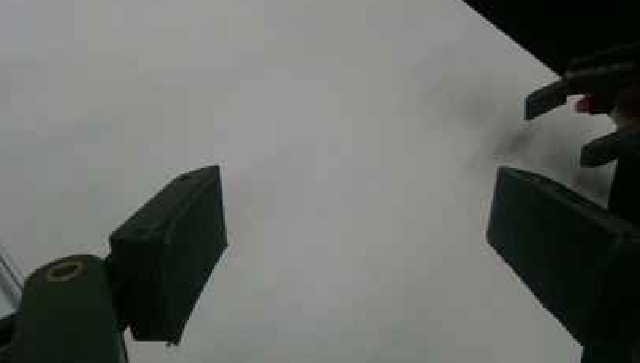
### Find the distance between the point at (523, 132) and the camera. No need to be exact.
374 mm.

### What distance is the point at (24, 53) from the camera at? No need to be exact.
215 mm.

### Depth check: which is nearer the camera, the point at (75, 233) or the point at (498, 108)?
The point at (75, 233).

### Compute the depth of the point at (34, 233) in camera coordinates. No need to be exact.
167 mm.

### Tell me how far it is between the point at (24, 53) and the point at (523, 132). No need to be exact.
440 mm.

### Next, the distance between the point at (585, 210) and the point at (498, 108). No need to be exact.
352 mm.

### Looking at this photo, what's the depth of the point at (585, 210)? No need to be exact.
72 mm.

